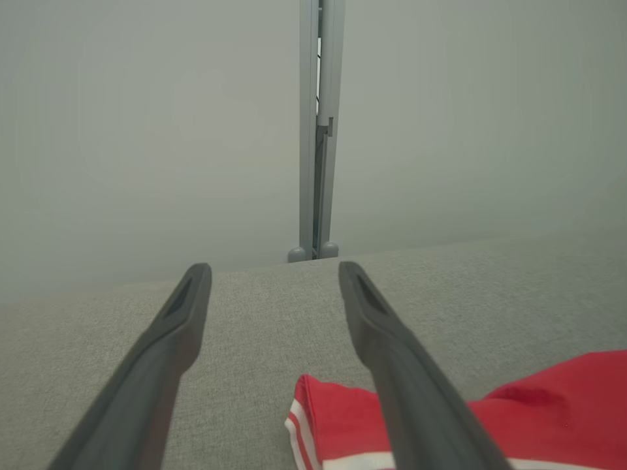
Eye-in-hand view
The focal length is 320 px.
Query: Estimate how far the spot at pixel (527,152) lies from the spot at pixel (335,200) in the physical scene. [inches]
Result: About 17.0 inches.
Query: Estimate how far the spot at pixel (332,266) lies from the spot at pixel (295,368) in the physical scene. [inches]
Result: About 6.8 inches.
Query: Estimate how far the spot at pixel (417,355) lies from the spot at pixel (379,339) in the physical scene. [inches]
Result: About 0.4 inches.
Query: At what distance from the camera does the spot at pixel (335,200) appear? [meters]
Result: I'd say 0.692 meters.
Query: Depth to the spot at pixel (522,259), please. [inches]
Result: Looks like 16.2 inches.
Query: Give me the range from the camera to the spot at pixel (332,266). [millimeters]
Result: Roughly 392 millimeters from the viewpoint.
